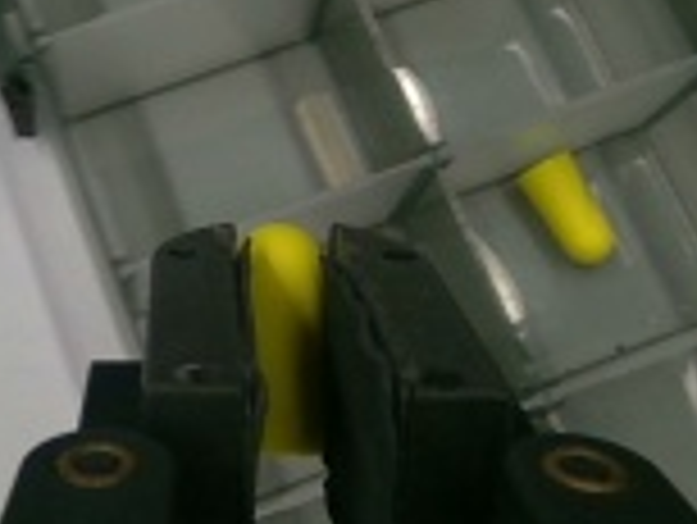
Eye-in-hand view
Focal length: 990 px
<question>How far does point 111,189 lie from the point of view of this shot?</question>
<answer>22.1 cm</answer>
<question>I'm trying to figure out if point 580,353 or point 457,494 is closer to the camera. Which?</question>
<answer>point 457,494</answer>
<question>Find the distance between point 34,225 and the camera.</question>
<answer>21.7 cm</answer>
<question>Kindly provide the distance between point 457,494 and point 621,75.</question>
<answer>19.1 cm</answer>
<question>Calculate the distance from point 375,84 to point 111,189.</question>
<answer>6.4 cm</answer>
<question>Guess how far point 6,271 is from the lens.</question>
<answer>21.4 cm</answer>
<question>Which is closest to the camera between point 621,75 and point 375,84?</question>
<answer>point 375,84</answer>
<question>Please compute the straight-line distance between point 580,353 and point 34,225.</question>
<answer>12.4 cm</answer>
